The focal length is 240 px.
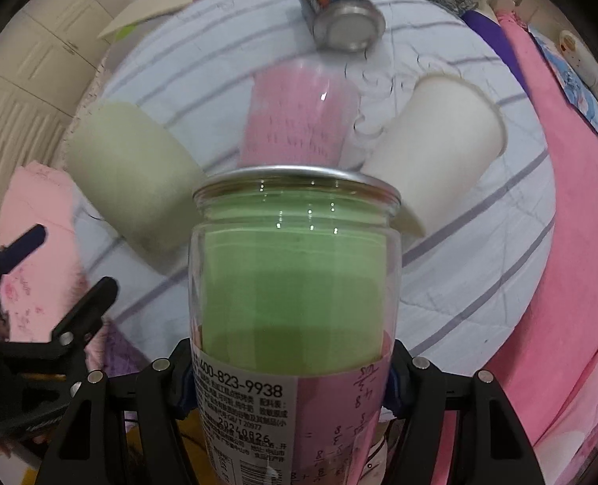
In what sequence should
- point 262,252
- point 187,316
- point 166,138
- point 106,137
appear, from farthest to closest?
point 187,316 → point 166,138 → point 106,137 → point 262,252

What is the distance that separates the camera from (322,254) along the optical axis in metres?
0.063

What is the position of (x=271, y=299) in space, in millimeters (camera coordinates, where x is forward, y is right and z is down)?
(61, -7, 15)

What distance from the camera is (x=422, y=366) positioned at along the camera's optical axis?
0.075 metres

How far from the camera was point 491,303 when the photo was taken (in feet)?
0.452

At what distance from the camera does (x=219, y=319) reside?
65 mm

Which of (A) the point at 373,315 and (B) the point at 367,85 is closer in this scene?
(A) the point at 373,315

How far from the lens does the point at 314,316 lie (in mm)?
62

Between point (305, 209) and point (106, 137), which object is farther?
point (106, 137)

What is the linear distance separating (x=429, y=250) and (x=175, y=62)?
30.1 centimetres

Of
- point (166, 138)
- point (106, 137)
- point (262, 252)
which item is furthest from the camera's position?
point (166, 138)

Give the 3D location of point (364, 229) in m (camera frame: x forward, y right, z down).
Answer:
(0.070, 0.019, -0.004)

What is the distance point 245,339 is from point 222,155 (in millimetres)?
146

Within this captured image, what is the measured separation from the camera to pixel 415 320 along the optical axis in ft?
0.468

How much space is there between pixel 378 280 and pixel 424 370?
42 mm

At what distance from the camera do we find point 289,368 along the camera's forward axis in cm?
5.8

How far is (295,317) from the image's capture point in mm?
61

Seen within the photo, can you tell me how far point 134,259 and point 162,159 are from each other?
92mm

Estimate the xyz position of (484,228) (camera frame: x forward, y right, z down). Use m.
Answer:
(0.143, 0.138, -0.012)

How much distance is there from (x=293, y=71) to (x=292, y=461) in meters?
0.175

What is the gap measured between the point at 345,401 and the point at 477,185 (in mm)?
177

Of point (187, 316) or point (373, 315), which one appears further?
point (187, 316)

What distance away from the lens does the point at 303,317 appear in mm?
61
